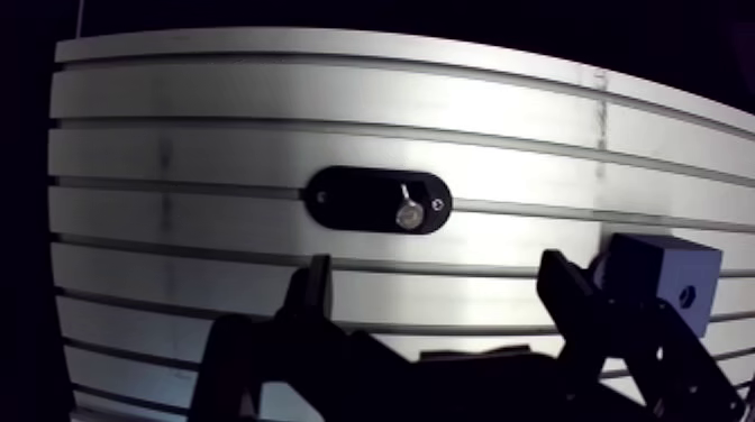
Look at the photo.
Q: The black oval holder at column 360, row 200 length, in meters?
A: Around 0.11 m, longest side.
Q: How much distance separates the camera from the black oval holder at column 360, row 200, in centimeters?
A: The black oval holder at column 360, row 200 sits about 30 cm away.
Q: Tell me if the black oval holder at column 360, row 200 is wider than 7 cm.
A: no
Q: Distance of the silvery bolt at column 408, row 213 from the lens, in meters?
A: It's roughly 0.26 m from the lens.
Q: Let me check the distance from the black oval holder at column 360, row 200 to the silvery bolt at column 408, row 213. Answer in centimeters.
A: It's about 5 cm.
